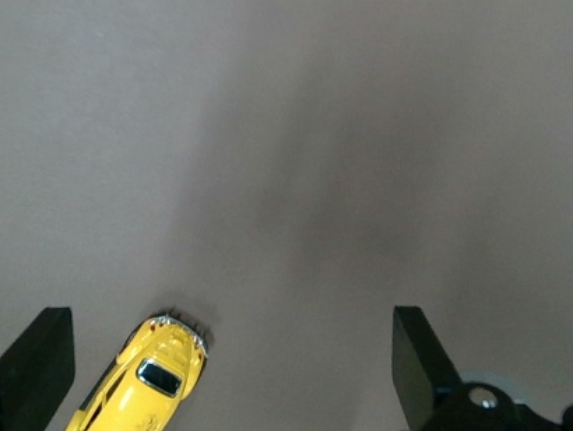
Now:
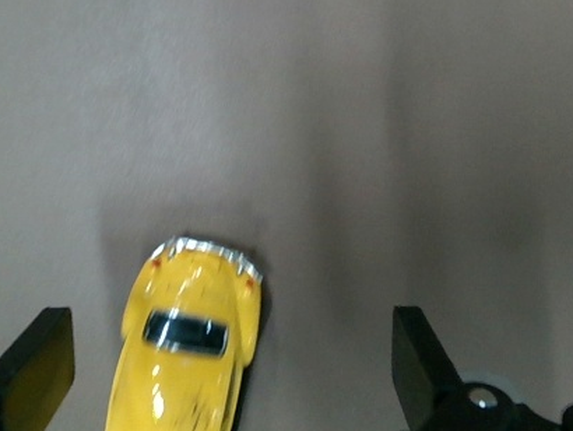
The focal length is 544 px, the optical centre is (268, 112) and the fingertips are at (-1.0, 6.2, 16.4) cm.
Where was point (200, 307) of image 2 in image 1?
[168, 362]
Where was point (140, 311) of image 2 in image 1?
[133, 352]
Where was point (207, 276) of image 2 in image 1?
[178, 344]
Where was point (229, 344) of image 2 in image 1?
[179, 392]
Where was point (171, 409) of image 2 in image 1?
[137, 417]
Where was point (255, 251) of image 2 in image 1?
[209, 329]
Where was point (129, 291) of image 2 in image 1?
[129, 336]
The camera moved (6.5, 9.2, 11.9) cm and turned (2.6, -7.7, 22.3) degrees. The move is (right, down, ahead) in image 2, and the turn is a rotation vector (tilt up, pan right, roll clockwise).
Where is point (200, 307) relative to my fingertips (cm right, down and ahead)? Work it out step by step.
In image 1: (168, 362)
Lens distortion: small
Without the rotation = (168, 362) rotated by (-2.6, 7.7, -22.3) degrees = (347, 397)
Parallax in x = 347 − 200 = 147 px
Pixels from centre = 347 − 268 = 79 px
Depth = (focal length × move right − pixels from centre × move ahead) / parallax = (544 × 6.5 − 79 × 11.9) / 147 = (3536 − 940.1) / 147 = 2595.9 / 147 = 17.7 cm
Right of the camera = (x − centre x) × depth / focal length = (200 − 268) × 17.7 / 544 = -2.2 cm
Down from the camera = (y − centre y) × depth / focal length = (307 − 112) × 17.7 / 544 = 6.3 cm
From the fingertips = (right, down, depth) − fingertips = (-2.2, 6.3, 17.7) − (-1.0, 6.2, 16.4) = (-1.2, 0.1, 1.3) cm
Between the fingers? maybe
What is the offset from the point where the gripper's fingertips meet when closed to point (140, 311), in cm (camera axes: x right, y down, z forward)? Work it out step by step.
In image 1: (133, 352)
Lens distortion: small
Without the rotation = (133, 352) rotated by (-2.6, 7.7, -22.3) degrees = (311, 398)
Parallax in x = 311 − 140 = 171 px
Pixels from centre = 311 − 268 = 43 px
Depth = (focal length × move right − pixels from centre × move ahead) / parallax = (544 × 6.5 − 43 × 11.9) / 171 = (3536 − 511.7) / 171 = 3024.3 / 171 = 17.7 cm
Right of the camera = (x − centre x) × depth / focal length = (140 − 268) × 17.7 / 544 = -4.2 cm
Down from the camera = (y − centre y) × depth / focal length = (311 − 112) × 17.7 / 544 = 6.5 cm
From the fingertips = (right, down, depth) − fingertips = (-4.2, 6.5, 17.7) − (-1.0, 6.2, 16.4) = (-3.2, 0.3, 1.3) cm
Between the fingers? maybe
